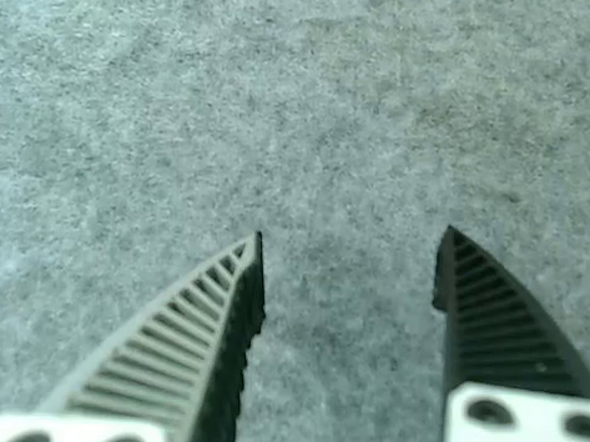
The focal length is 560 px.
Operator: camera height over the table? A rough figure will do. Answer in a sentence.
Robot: It's 173 millimeters up.
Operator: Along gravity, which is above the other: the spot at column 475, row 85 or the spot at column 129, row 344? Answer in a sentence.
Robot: The spot at column 129, row 344 is higher.
